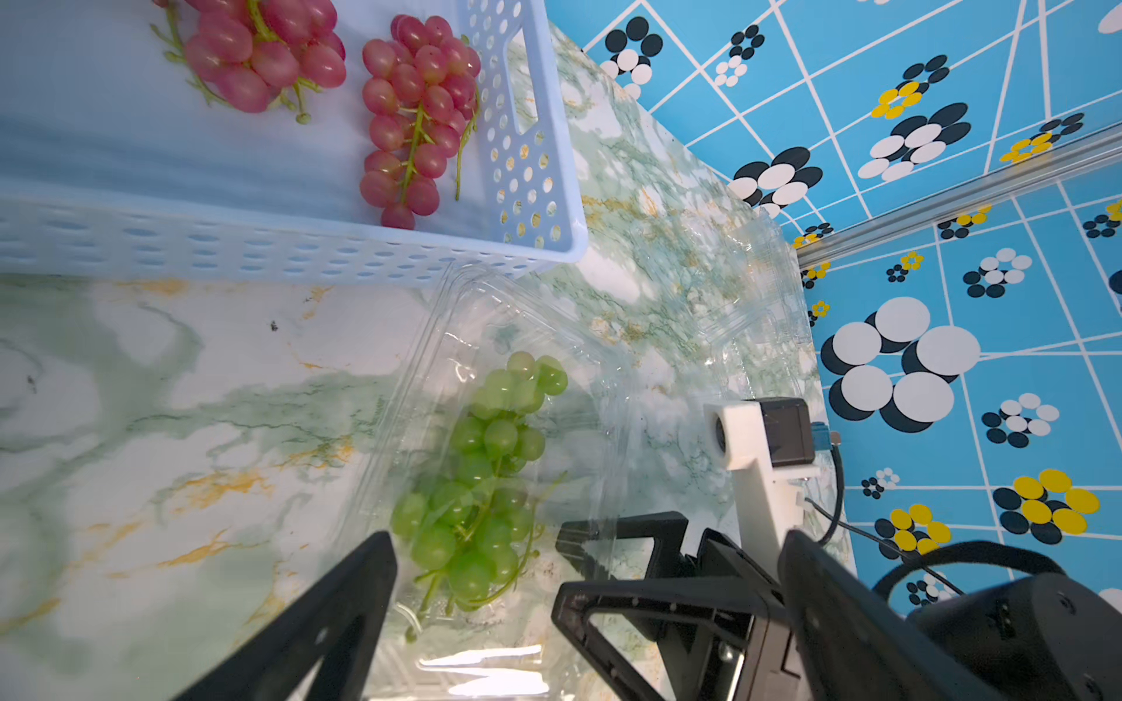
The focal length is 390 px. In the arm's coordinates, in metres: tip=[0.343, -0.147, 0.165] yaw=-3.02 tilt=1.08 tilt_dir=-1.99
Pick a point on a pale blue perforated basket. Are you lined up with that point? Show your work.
Pale blue perforated basket: pixel (535, 152)
Where the gripper would land if lowered vertically: (371, 526)
Offset right in the image ≈ 0.038 m
Offset up in the image ≈ 0.202 m
Image right, in the arm's axes = (cos(yaw), sin(yaw)) = (cos(-3.02), sin(-3.02)) = (-0.993, -0.121)
Image up, in the arm's axes = (-sin(yaw), cos(yaw)) = (0.121, -0.993)
Move = offset right × image right + offset up × image up = 0.038 × (-0.993, -0.121) + 0.202 × (0.121, -0.993) = (-0.013, -0.205) m
Target = tip + move = (0.343, -0.147) + (-0.013, -0.205) = (0.330, -0.352) m
Distance to move = √((-0.013)² + (-0.205)²) = 0.205 m
Lined up (within 0.02 m)? 0.205 ≥ 0.02, so no
